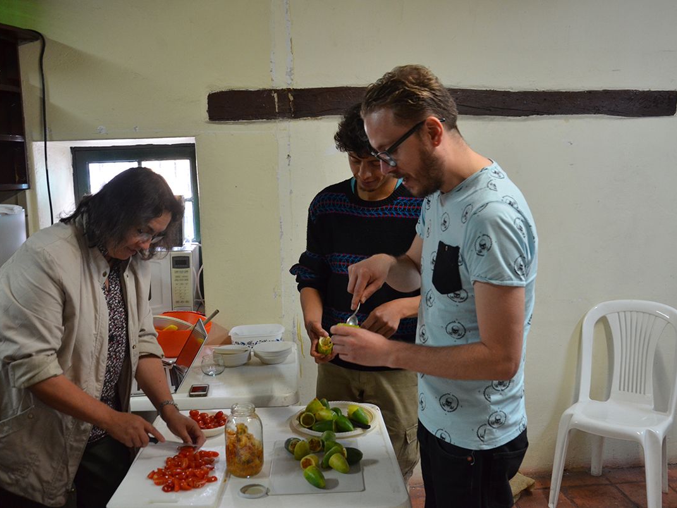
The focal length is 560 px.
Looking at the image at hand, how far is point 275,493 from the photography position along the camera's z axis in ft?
4.68

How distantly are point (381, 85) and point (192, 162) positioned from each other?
2421mm

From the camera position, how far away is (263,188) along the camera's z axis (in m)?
2.95

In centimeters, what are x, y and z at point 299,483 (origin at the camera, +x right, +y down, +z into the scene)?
(-10, 60, 147)

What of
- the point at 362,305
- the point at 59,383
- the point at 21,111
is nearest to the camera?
the point at 59,383

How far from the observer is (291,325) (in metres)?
3.03

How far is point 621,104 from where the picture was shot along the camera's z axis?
305 centimetres

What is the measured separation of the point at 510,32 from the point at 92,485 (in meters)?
2.80

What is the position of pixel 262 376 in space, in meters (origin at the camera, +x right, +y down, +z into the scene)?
(-0.31, 0.49, 2.25)

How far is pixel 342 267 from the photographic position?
2121 mm

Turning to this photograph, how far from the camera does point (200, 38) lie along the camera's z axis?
2.83 m

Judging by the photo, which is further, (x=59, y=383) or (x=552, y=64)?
(x=552, y=64)

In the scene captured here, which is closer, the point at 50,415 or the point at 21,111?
the point at 50,415

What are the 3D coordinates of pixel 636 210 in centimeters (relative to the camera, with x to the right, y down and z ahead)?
(167, -24, 314)

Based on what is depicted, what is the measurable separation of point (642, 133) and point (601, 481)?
77.4 inches

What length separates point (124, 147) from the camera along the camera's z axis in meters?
3.55

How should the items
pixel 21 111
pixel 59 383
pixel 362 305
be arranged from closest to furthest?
pixel 59 383 → pixel 362 305 → pixel 21 111

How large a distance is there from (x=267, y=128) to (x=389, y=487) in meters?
2.00

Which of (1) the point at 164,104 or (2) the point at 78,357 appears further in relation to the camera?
(1) the point at 164,104

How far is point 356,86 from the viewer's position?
2.91 meters

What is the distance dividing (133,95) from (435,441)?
226 centimetres

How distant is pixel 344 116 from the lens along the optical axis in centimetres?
204

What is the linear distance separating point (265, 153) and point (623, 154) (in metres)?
1.97
